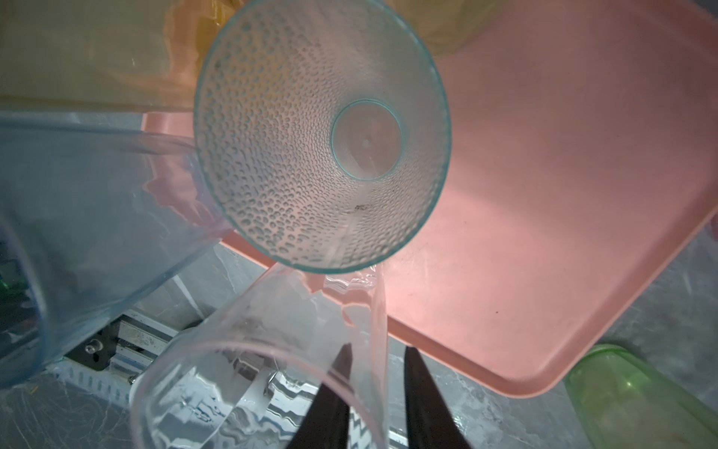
Input: What translation, sideways and vertical only, points the jaws at the faceted green tumbler?
Output: Right: 6.8 inches, down: 3.6 inches.
